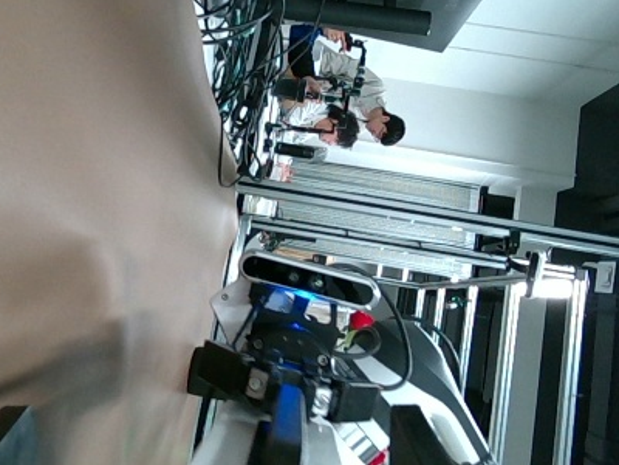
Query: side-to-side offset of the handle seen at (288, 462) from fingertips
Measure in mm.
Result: 25 mm to the right
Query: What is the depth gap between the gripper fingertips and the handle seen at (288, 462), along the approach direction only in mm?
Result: 76 mm
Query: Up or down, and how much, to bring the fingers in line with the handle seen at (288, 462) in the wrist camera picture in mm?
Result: 57 mm down
